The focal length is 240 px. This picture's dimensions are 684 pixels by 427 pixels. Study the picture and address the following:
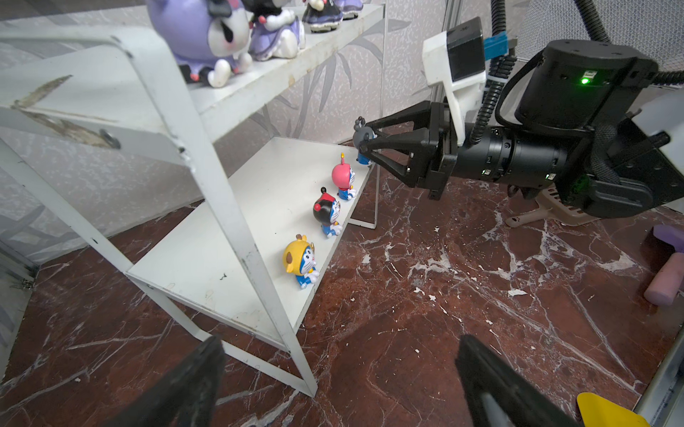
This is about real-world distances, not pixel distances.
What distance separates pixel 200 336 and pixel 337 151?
34.0 centimetres

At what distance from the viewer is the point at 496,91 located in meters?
0.21

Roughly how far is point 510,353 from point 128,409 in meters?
0.41

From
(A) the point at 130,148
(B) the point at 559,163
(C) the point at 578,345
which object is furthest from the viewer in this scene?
(C) the point at 578,345

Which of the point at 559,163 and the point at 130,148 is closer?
the point at 130,148

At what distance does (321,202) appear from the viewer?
0.25 meters

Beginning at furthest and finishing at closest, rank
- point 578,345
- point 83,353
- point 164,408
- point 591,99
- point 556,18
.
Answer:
point 556,18
point 83,353
point 578,345
point 591,99
point 164,408

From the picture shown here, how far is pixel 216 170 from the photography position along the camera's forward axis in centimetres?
9.1

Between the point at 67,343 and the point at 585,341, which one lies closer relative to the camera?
the point at 585,341

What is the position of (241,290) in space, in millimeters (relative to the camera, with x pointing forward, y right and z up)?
(232, -96, -71)

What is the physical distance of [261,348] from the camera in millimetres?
349

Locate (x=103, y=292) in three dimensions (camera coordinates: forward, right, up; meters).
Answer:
(0.432, -0.428, -0.135)

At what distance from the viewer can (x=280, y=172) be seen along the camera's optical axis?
362 millimetres

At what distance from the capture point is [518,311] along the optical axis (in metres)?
0.36

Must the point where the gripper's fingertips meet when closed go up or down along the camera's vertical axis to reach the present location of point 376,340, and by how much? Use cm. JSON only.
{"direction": "down", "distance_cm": 12.2}

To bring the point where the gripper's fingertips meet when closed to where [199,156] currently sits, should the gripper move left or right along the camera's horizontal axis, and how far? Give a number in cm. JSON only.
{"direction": "left", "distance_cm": 4.8}

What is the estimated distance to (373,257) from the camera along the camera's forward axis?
0.44 m

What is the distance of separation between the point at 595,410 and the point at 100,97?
499 mm

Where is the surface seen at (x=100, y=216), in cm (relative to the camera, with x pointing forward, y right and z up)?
(53.3, -53.3, -0.9)

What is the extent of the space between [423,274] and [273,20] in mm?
392

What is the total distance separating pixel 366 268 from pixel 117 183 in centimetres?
55.9

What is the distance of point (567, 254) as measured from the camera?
0.42 meters

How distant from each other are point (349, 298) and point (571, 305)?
336 millimetres

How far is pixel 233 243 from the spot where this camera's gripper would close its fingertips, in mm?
63

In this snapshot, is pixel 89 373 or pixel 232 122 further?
pixel 89 373

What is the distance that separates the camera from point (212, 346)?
0.09m

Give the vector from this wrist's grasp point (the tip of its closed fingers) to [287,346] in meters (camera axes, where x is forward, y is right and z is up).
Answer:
(0.097, -0.042, -0.049)
